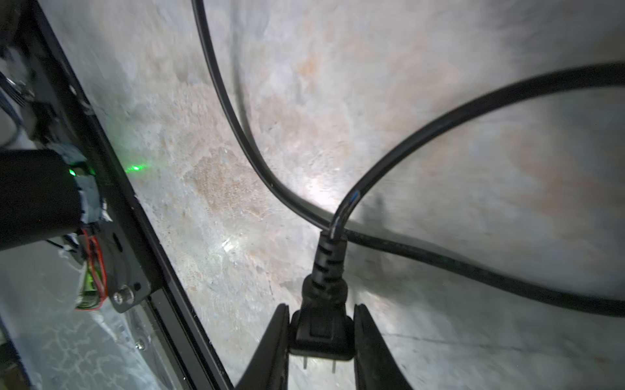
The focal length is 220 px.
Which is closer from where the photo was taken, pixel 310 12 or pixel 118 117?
pixel 310 12

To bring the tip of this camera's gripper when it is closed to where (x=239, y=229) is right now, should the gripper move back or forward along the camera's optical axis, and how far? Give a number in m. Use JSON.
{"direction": "forward", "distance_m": 0.039}

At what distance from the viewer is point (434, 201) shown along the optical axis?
9.0 centimetres

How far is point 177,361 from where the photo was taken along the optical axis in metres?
0.180

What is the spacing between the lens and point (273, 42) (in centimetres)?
10.5

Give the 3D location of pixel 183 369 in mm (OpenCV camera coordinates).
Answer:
(-110, 135, 179)

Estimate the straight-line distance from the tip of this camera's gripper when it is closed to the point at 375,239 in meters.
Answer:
0.041

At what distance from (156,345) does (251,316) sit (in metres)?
0.112

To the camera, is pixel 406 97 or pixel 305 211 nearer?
pixel 406 97

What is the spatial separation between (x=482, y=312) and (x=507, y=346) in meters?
0.015

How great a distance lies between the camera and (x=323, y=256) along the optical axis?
0.084 metres

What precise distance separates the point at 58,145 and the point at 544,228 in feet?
0.930

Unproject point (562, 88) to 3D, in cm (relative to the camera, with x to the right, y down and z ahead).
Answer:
(7.7, -3.1, 6.9)

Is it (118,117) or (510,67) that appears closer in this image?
(510,67)

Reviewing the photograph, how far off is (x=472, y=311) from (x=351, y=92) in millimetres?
99

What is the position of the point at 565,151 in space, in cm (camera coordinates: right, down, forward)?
(8.2, -1.3, 7.2)

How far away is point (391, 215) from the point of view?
0.097 m

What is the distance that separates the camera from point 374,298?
0.107 m

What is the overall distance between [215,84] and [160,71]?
0.056 metres

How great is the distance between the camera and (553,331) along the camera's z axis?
81mm

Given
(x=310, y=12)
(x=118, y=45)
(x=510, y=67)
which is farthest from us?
(x=118, y=45)

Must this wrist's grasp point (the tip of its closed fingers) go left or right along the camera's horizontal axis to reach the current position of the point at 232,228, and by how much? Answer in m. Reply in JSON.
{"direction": "left", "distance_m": 0.053}

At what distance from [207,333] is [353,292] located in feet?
0.405

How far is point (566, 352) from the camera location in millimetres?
81

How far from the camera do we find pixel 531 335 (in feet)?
0.277

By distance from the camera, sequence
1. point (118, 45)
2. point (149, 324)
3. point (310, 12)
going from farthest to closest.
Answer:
1. point (149, 324)
2. point (118, 45)
3. point (310, 12)

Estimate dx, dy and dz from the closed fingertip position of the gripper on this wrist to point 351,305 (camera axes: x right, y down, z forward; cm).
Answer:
(1.7, 0.3, 1.7)
